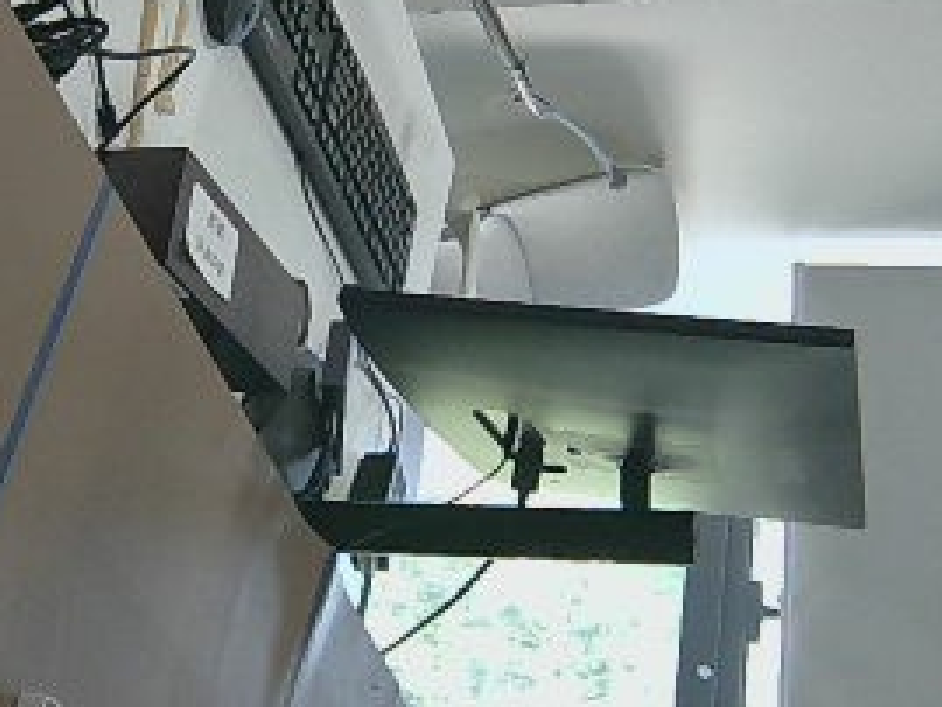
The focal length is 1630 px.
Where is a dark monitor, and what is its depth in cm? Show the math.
Pixel: (660, 411)
Edges: (403, 392), (860, 431)
Span in pixels = sqrt((860 - 403)**2 + (431 - 392)**2) = 459 px
Actual span ~ 31.3 cm
Distance = focal length * actual span / span in pixels = 1630 * 31.3 / 459 = 111.2 cm
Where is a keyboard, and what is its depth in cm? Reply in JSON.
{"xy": [302, 57], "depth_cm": 132.8}
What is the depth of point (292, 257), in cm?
134.8
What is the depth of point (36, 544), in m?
0.76
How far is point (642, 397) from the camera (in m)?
1.09
